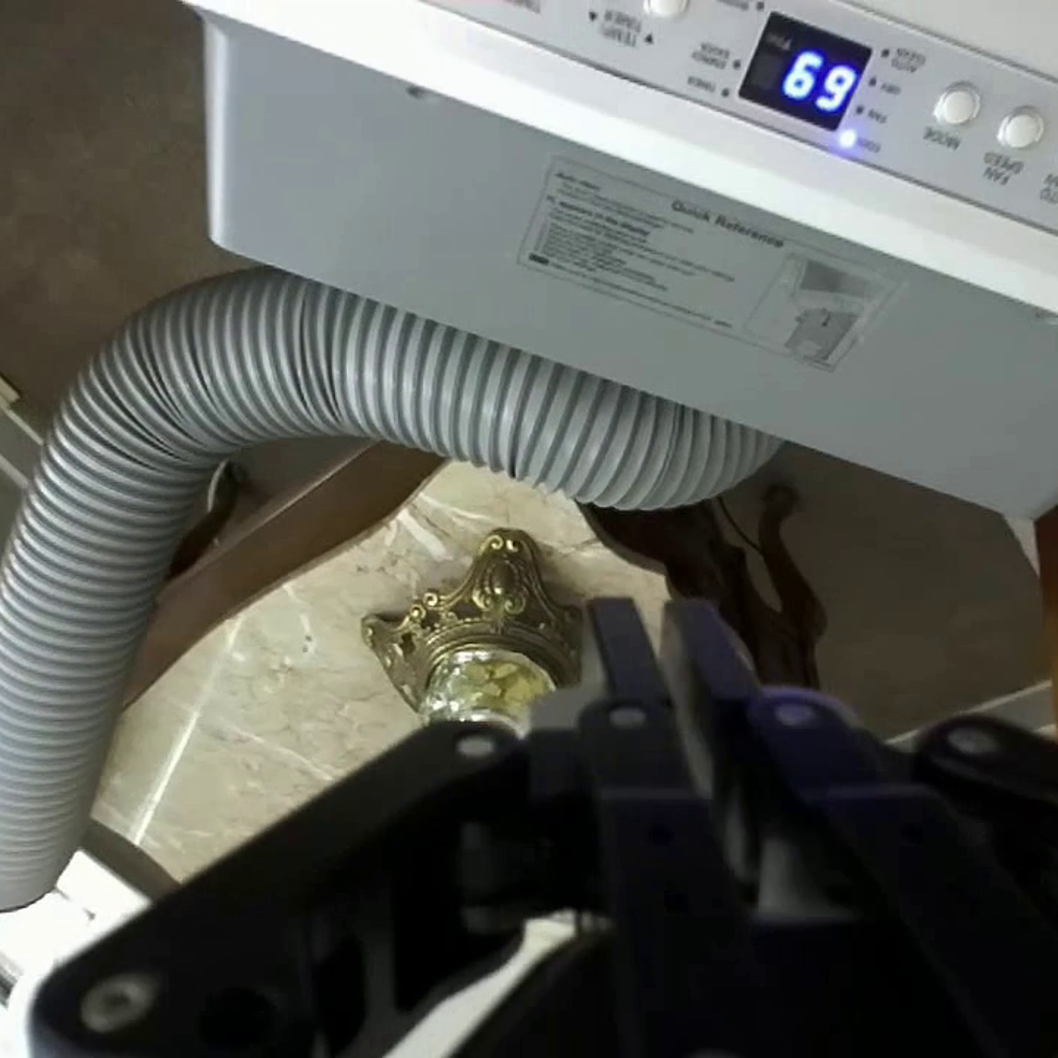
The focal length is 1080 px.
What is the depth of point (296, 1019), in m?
0.09
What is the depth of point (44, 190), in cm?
131.6
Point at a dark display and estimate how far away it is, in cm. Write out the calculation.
Location: (808, 63)
Opposite edges: (756, 53), (855, 91)
Apparent span = √((855 − 756)² + (91 − 53)²) = 106 px
Physical span ≈ 3.9 cm
Depth = focal length × physical span / apparent span = 1080 × 3.9 / 106 = 39.7 cm
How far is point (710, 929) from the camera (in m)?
0.09
